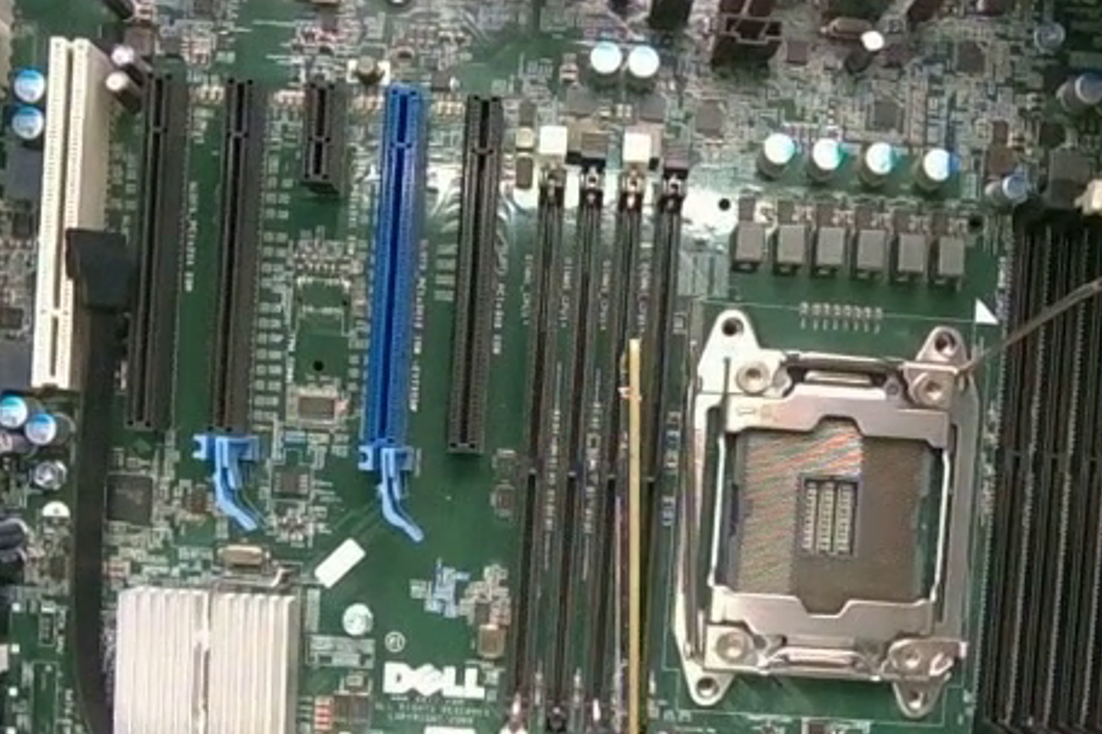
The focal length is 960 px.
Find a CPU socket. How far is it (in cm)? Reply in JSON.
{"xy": [824, 517], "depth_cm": 25.0}
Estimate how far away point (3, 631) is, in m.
0.248
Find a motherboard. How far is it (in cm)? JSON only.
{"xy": [577, 272], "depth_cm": 24.6}
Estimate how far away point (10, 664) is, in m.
0.250
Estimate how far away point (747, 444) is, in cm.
24.8
